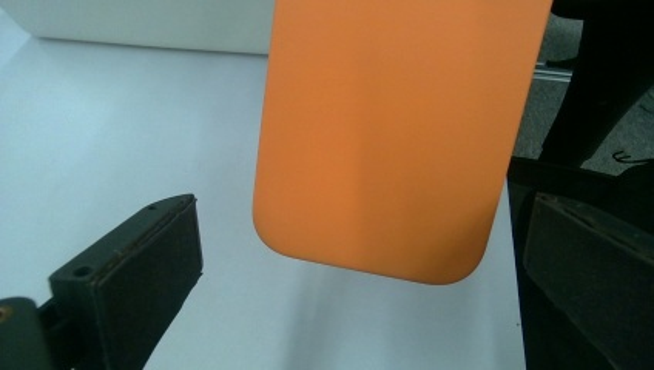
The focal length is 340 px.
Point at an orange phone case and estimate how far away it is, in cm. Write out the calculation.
Position in the image: (400, 73)
Endpoints: (262, 115), (512, 144)
Apparent size = √((512 − 262)² + (144 − 115)²) = 252 px
Actual size ≈ 6.8 cm
Distance = focal length × actual size / apparent size = 340 × 6.8 / 252 = 9.2 cm
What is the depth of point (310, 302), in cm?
17.6
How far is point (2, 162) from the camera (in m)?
0.228
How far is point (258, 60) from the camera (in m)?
0.272
